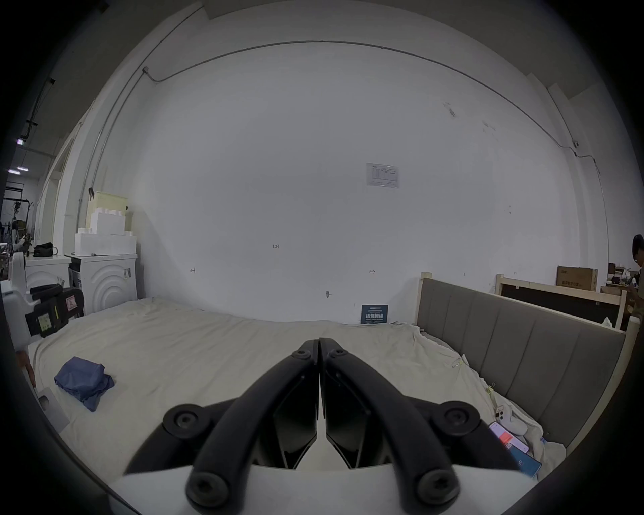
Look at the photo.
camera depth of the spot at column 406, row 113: 1.125 metres.
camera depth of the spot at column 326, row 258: 1.176 metres.
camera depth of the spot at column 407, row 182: 1.153 metres.
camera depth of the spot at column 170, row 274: 1.189 metres.
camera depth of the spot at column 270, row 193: 1.167 metres.
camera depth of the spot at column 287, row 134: 1.152 metres.
